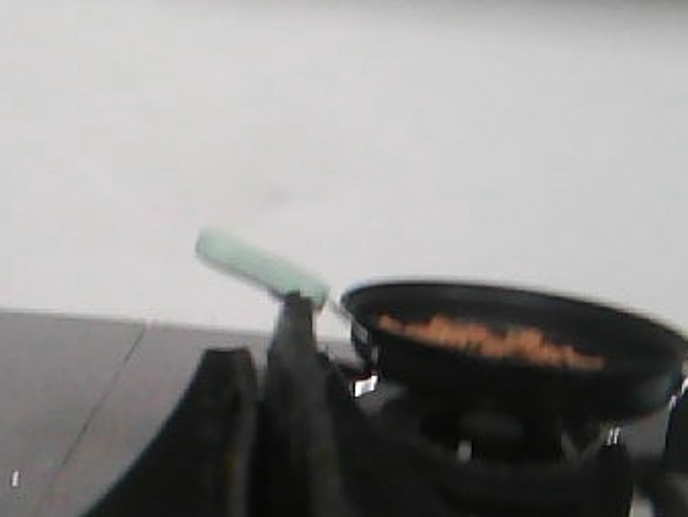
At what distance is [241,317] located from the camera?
764 mm

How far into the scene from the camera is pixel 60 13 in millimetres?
709

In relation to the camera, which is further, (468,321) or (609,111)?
(609,111)

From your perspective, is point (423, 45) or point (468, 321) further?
point (423, 45)

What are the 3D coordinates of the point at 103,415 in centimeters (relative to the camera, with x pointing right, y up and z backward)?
(-13.6, -8.8, -56.3)

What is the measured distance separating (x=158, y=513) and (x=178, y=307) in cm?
68.6

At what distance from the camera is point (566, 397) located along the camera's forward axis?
417 millimetres

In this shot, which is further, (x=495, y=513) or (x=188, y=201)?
(x=188, y=201)

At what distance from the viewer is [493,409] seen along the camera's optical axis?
0.43 m

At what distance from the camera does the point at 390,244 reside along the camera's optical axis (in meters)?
0.76

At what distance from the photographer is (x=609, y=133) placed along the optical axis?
29.25 inches

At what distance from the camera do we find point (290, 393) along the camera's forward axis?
12.5cm

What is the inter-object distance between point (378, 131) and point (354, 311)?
0.870 feet

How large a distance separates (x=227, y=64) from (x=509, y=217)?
0.24m

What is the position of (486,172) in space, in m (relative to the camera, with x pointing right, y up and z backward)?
(0.105, 0.064, -0.746)

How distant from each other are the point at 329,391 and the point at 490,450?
0.35 metres

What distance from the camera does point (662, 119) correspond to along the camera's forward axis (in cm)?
74.2

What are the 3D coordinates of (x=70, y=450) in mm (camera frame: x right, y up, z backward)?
(-139, -98, -510)

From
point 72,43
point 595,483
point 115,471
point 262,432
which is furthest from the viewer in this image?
point 72,43

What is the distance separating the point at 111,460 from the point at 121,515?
44.1 centimetres

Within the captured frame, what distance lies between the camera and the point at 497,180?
0.75 meters

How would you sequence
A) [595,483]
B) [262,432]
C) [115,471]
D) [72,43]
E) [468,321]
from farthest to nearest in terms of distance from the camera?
[72,43], [468,321], [115,471], [595,483], [262,432]

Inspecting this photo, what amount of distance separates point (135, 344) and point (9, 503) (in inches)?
10.36
